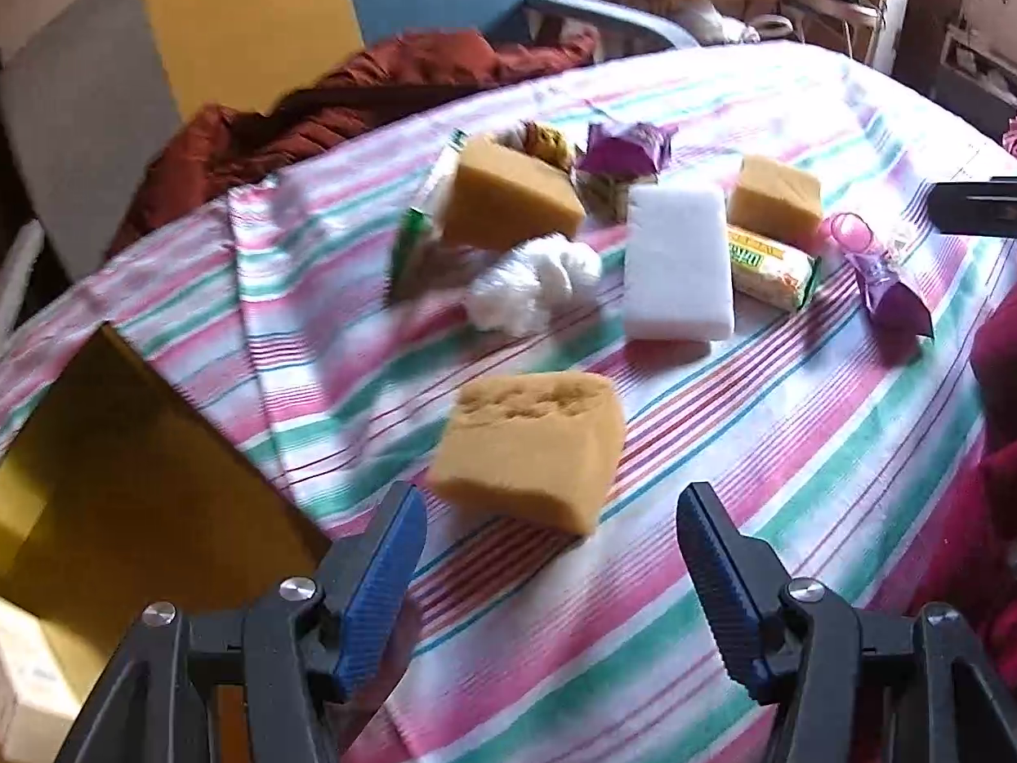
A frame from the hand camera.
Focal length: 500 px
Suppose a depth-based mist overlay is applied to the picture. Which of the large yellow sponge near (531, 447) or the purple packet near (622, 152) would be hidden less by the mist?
the large yellow sponge
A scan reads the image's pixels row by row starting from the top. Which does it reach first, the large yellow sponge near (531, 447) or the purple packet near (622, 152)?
the purple packet
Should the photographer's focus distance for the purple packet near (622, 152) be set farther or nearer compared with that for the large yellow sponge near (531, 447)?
farther
